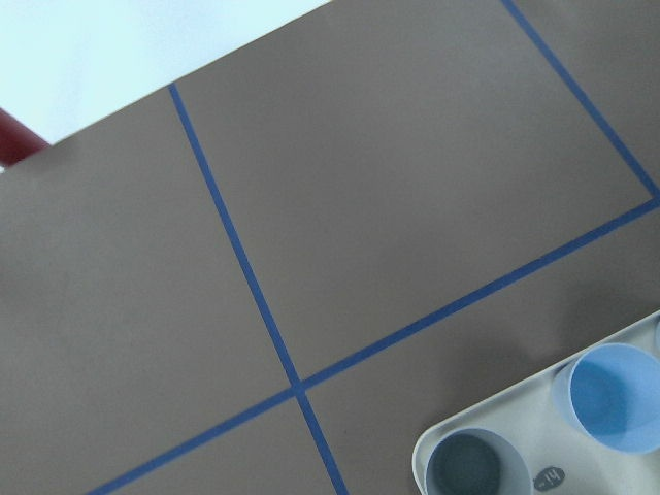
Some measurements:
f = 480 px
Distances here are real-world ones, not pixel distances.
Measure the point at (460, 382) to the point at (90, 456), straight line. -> Around 372 mm.
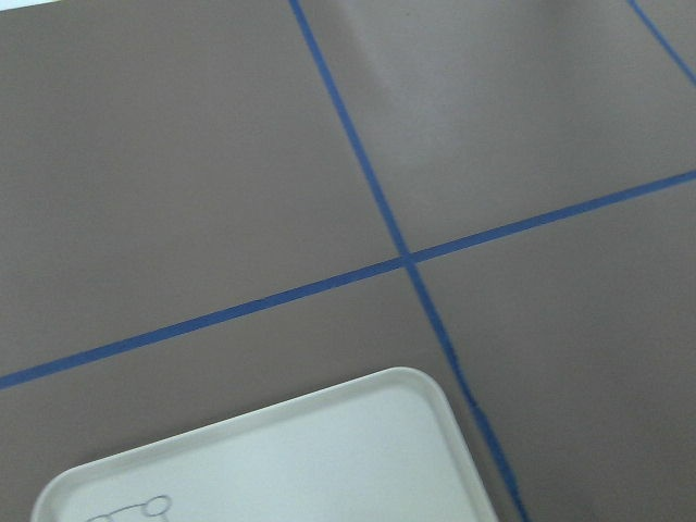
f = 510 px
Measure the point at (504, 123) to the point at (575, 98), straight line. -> Around 91 mm.
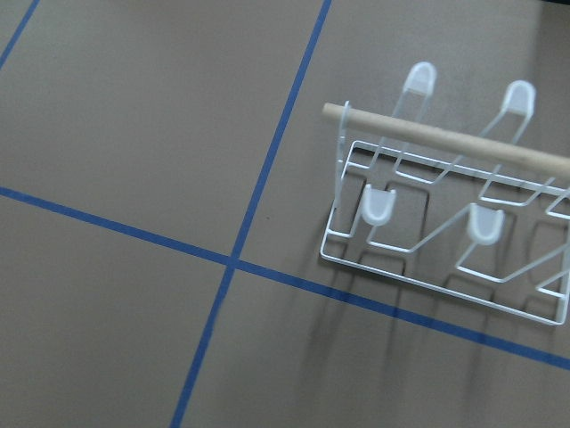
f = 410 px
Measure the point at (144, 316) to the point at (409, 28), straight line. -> Around 444 mm.
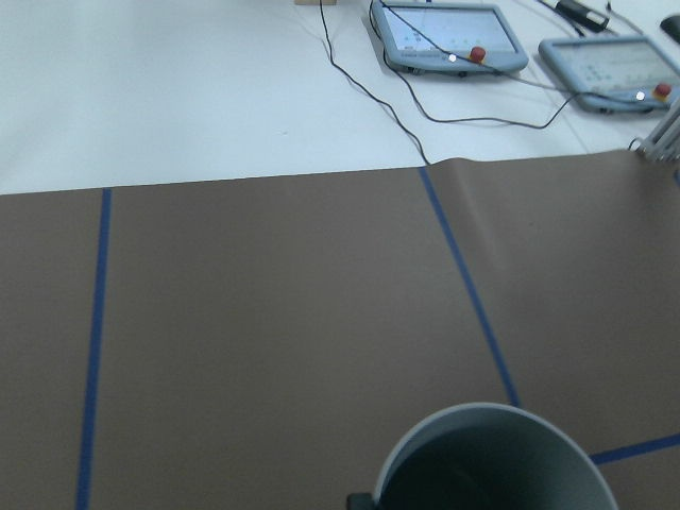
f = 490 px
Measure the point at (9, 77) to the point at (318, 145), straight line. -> Around 525 mm.
